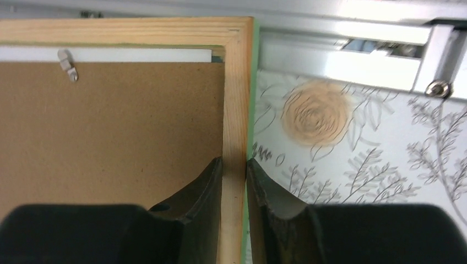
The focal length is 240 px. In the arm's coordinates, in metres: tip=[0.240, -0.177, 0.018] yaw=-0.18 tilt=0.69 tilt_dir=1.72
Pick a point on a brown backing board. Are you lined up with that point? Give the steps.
Brown backing board: at (110, 137)
Where the gripper would land if lowered straight down: (234, 163)
Offset right in the picture ≈ -0.096 m
Offset up in the picture ≈ 0.010 m
Picture right, in the arm's axes = (cos(yaw), sin(yaw)) = (cos(-0.18), sin(-0.18)) = (0.984, -0.179)
Picture up, in the arm's axes = (-sin(yaw), cos(yaw)) = (0.179, 0.984)
Move = offset right · picture right + offset up · picture up = -0.096 · (0.984, -0.179) + 0.010 · (0.179, 0.984) = (-0.093, 0.027) m
New position = tip + move = (0.240, -0.177) + (-0.093, 0.027) = (0.147, -0.150) m
Distance to move = √((-0.093)² + 0.027²) = 0.097 m
Lined up (within 0.02 m)? 0.097 ≥ 0.02, so no
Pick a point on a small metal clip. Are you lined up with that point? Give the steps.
Small metal clip: at (64, 56)
Where the gripper would land if lowered straight down: (234, 163)
Offset right in the picture ≈ -0.133 m
Offset up in the picture ≈ 0.069 m
Picture right, in the arm's axes = (cos(yaw), sin(yaw)) = (cos(-0.18), sin(-0.18)) = (0.984, -0.179)
Picture up, in the arm's axes = (-sin(yaw), cos(yaw)) = (0.179, 0.984)
Move = offset right · picture right + offset up · picture up = -0.133 · (0.984, -0.179) + 0.069 · (0.179, 0.984) = (-0.119, 0.092) m
New position = tip + move = (0.240, -0.177) + (-0.119, 0.092) = (0.121, -0.085) m
Distance to move = √((-0.119)² + 0.092²) = 0.150 m
Lined up (within 0.02 m)? 0.150 ≥ 0.02, so no
